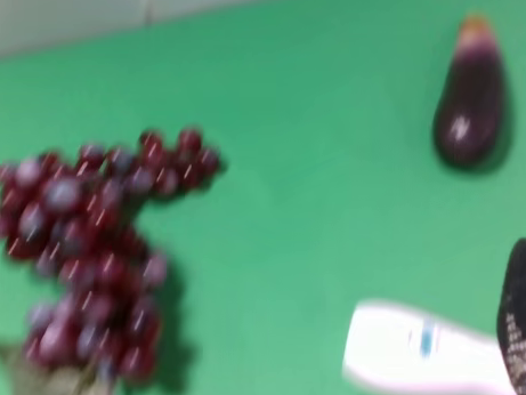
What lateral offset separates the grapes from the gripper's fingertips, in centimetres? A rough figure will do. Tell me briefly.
Should be 6 centimetres left.

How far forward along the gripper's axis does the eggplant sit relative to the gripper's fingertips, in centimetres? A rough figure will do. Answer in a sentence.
The eggplant is 26 centimetres ahead.

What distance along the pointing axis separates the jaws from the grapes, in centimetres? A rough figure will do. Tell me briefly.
Looks like 18 centimetres.

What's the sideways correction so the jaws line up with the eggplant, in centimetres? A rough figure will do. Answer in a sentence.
That's 14 centimetres right.

